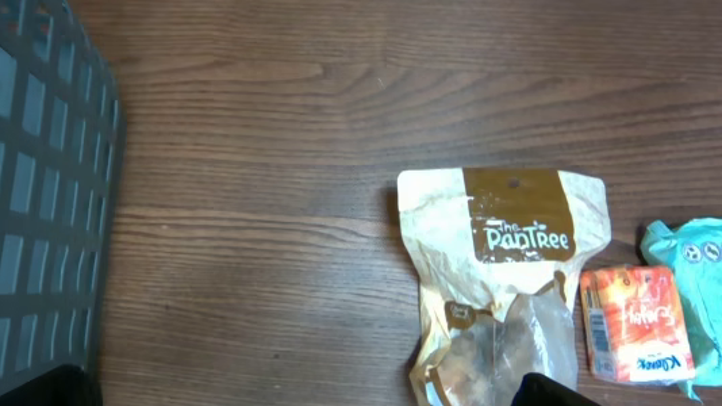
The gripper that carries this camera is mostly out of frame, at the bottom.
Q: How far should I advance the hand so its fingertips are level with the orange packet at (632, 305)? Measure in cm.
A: Approx. 17.1 cm
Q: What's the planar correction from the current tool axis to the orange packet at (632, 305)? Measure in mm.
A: Right: 221 mm, then down: 97 mm
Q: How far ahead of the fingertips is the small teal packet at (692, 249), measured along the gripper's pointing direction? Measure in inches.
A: Approx. 7.7 in
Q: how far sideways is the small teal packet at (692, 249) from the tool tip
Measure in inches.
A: Right: 10.6 in
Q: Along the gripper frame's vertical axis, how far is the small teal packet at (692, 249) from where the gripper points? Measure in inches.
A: Down: 2.6 in
